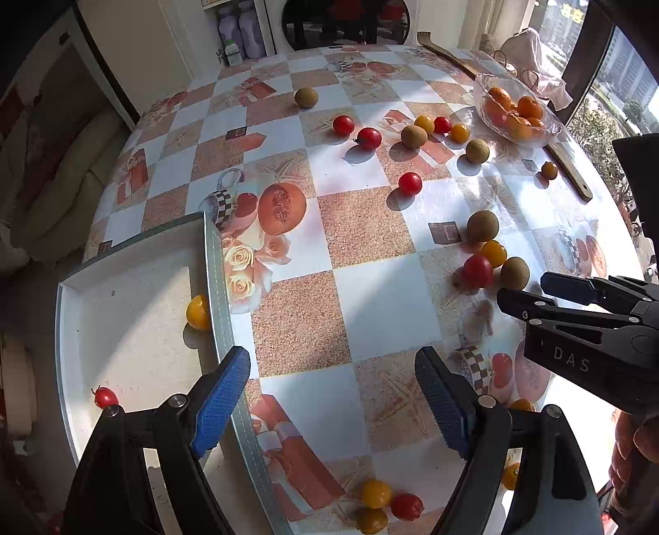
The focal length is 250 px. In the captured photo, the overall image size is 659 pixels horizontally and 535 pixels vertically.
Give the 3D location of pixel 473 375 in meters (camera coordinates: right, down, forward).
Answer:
(0.098, 0.065, 0.147)

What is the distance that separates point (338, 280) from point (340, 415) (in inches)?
3.59

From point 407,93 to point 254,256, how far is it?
0.913 ft

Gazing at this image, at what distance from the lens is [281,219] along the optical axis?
0.20 m

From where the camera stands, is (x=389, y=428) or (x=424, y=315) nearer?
(x=389, y=428)

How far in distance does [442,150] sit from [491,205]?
2.92 inches

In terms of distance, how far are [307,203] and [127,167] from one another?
282 millimetres

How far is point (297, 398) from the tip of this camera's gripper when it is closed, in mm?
52

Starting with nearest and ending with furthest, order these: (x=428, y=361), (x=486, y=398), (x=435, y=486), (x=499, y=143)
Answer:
1. (x=486, y=398)
2. (x=428, y=361)
3. (x=435, y=486)
4. (x=499, y=143)

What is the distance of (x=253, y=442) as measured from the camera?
129 mm

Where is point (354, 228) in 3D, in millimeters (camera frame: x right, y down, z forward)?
(17, -40, 188)

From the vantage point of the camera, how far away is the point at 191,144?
0.24 metres

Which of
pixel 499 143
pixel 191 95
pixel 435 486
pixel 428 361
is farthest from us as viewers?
pixel 191 95

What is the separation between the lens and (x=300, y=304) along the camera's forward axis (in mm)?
172

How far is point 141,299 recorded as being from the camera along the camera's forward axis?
0.575 feet

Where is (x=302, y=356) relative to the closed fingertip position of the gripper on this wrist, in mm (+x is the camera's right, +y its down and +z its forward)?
(-19, 15, 30)

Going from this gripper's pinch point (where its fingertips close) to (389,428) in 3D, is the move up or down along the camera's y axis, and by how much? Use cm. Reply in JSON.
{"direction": "down", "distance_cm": 6.0}

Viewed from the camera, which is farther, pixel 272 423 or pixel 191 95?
pixel 191 95

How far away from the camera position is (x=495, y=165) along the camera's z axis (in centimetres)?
20.5

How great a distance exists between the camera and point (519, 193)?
7.60 inches

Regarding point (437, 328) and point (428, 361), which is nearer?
point (428, 361)

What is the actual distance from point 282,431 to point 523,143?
0.37 meters

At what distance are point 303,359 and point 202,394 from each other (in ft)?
0.30

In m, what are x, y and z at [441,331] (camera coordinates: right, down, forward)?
(0.075, 0.034, 0.159)

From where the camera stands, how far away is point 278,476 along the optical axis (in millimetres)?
133

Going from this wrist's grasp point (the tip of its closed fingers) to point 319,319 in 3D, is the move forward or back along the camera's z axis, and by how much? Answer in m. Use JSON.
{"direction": "forward", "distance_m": 0.038}

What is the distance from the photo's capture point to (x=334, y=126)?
216 mm
